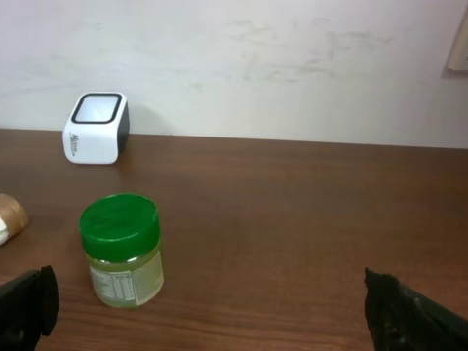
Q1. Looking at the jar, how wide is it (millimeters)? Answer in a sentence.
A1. My estimate is 60 mm.

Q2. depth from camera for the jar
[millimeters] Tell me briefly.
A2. Roughly 255 mm from the viewpoint.

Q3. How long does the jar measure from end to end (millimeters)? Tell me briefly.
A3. Maybe 100 mm.

